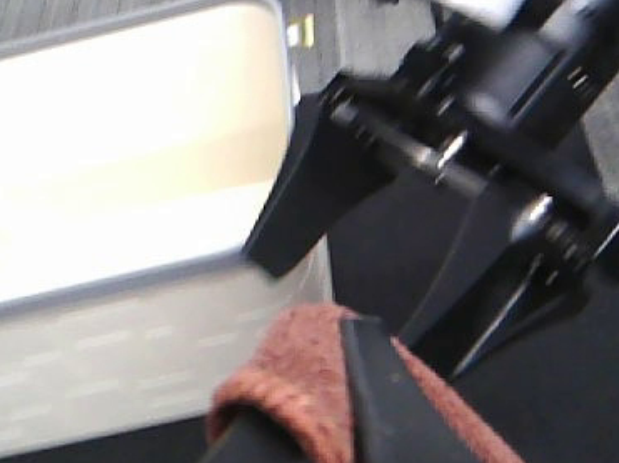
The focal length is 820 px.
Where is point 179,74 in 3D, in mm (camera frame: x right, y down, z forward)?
(-109, -131, 681)

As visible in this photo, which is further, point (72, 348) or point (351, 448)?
point (72, 348)

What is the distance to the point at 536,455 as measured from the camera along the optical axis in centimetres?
57.6

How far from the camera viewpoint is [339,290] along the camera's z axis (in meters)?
0.691

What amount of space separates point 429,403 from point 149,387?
540 mm

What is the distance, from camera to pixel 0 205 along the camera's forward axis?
77.6 cm

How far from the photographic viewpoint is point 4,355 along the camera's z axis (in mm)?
549

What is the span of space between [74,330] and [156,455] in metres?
0.161

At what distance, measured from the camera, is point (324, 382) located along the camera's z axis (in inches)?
3.88

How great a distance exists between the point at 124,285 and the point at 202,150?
0.874ft

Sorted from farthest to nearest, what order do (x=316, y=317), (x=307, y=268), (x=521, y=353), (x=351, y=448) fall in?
1. (x=521, y=353)
2. (x=307, y=268)
3. (x=316, y=317)
4. (x=351, y=448)

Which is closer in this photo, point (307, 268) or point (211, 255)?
point (211, 255)

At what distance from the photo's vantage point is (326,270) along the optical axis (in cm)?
64.7

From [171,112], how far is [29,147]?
0.435ft

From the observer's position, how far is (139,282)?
1.625ft

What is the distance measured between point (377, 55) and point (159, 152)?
1.249 meters

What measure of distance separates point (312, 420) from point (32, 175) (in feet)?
2.351

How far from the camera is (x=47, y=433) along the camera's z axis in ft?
2.150

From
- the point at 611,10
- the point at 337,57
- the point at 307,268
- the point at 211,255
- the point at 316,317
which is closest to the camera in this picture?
the point at 316,317

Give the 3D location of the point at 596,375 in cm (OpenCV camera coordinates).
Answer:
(20.5, 10.2, 59.7)

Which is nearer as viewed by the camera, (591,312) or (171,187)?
(591,312)

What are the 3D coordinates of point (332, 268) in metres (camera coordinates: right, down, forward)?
(0.020, 0.032, 0.705)

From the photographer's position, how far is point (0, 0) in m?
2.460
